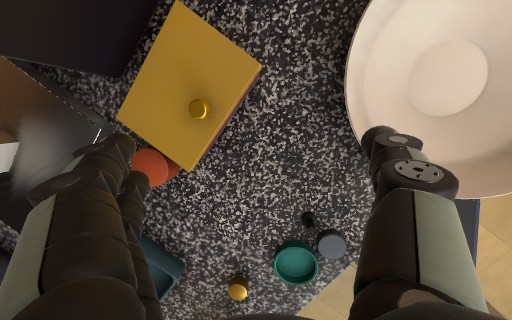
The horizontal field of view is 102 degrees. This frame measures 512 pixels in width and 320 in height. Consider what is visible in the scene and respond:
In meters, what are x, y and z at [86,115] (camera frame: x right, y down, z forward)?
(-0.245, -0.064, 0.302)

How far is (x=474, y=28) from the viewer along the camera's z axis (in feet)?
0.761

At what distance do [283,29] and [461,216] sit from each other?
1173 millimetres

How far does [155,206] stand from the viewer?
34.7 cm

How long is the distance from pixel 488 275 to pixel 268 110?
181.0 cm

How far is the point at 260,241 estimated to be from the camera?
336 mm

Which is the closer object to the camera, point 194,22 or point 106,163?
point 106,163

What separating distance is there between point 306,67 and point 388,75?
0.319 ft

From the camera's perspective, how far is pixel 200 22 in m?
0.219

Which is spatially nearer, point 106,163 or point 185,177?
point 106,163

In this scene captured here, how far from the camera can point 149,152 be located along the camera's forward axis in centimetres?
28.6

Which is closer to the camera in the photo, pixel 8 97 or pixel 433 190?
pixel 433 190

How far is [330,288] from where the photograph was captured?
54.56 inches

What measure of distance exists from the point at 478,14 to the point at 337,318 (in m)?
1.757

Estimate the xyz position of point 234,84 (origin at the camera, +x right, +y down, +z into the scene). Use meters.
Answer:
(-0.023, -0.082, 0.228)

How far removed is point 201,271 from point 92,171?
335 millimetres

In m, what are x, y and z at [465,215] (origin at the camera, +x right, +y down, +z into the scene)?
(0.925, 0.245, 0.923)

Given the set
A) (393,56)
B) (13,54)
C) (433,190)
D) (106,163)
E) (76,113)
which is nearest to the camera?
(433,190)

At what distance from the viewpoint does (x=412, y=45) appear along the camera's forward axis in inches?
9.54

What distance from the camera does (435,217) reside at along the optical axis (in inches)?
2.58

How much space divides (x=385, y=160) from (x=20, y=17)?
0.286 meters

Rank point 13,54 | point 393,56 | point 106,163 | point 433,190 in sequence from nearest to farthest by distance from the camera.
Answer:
point 433,190 → point 106,163 → point 13,54 → point 393,56

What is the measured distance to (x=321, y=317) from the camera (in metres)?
1.445
